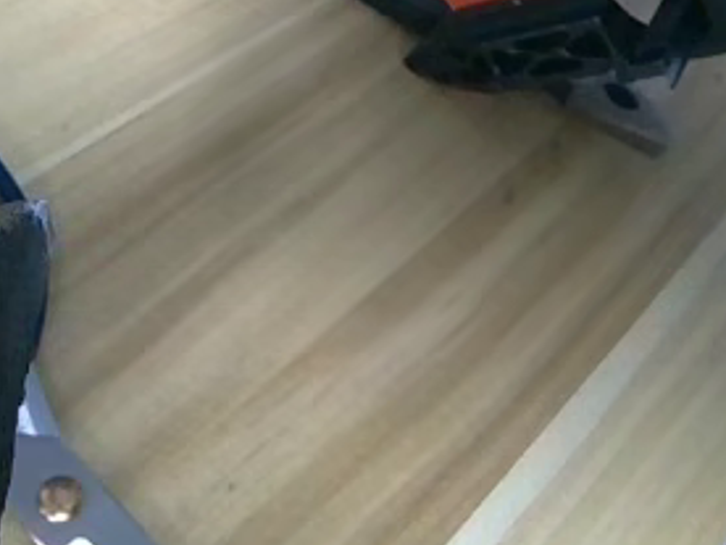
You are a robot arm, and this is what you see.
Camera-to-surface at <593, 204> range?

about 32.8cm

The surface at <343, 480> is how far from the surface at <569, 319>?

about 8.6cm

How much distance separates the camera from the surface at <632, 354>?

about 30.7cm

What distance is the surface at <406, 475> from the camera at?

about 26.7cm

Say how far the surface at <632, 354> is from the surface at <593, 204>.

about 4.9cm

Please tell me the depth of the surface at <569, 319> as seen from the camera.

about 30.5cm

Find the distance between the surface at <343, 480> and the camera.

about 26.2cm

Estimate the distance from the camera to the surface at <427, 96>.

about 32.7cm

